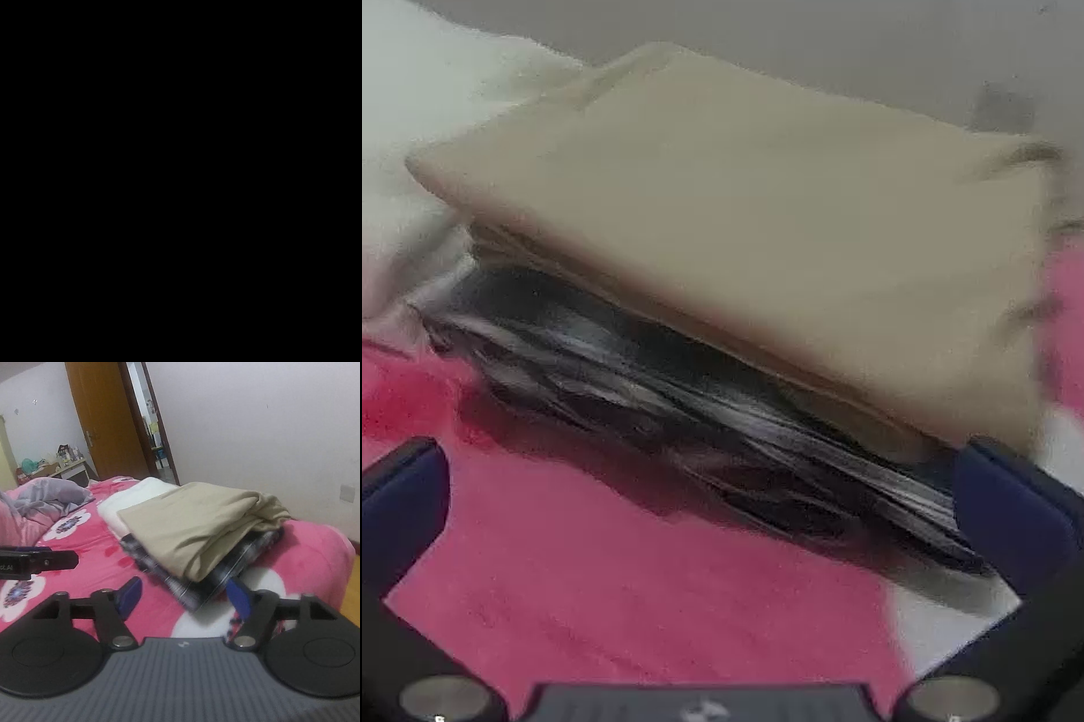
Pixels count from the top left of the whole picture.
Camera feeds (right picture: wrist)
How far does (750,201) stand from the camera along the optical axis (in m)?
0.30

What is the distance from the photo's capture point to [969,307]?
26.2 cm

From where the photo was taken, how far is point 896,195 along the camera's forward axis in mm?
309

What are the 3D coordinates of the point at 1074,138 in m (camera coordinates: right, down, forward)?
(0.471, -0.285, 1.045)

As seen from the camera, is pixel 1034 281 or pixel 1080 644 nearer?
pixel 1080 644

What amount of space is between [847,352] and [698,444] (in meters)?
0.07

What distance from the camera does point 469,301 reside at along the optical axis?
0.30 m

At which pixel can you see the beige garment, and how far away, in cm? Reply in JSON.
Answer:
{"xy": [752, 214], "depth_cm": 29.3}

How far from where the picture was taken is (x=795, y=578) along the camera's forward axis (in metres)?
0.31

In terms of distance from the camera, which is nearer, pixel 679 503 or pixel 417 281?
pixel 679 503

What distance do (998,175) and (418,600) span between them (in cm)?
26.8

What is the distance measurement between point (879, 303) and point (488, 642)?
170 mm

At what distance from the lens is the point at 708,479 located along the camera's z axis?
326 millimetres

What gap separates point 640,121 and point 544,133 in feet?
0.14

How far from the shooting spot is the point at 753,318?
10.44 inches

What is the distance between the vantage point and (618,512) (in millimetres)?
321

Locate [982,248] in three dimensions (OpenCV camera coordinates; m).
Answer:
(0.088, -0.037, 0.281)

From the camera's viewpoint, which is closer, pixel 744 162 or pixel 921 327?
pixel 921 327
